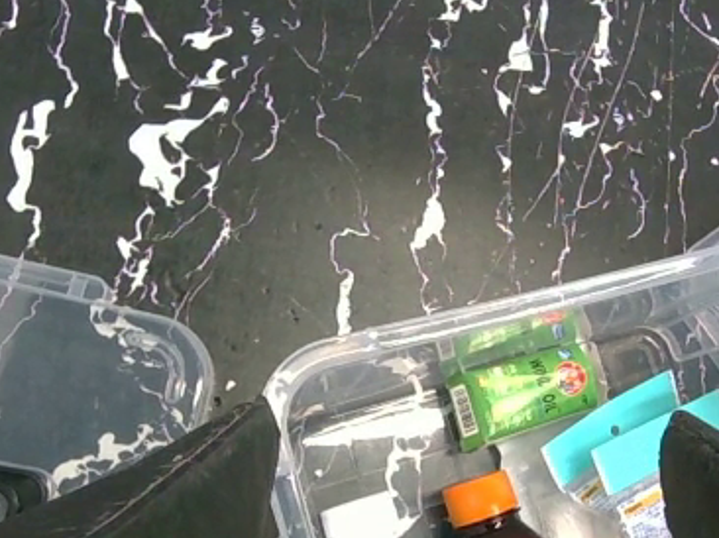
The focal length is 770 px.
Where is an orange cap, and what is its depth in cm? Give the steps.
Location: (472, 501)
Endpoints: (449, 509), (512, 488)
Span in the image = √((512 − 449)² + (509 − 488)²) = 66 px
Actual span ≈ 2.7 cm
Depth = focal length × actual span / span in the image = 770 × 2.7 / 66 = 31.5 cm
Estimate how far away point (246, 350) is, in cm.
33.3
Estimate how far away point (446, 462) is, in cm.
34.5
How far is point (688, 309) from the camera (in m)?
0.307
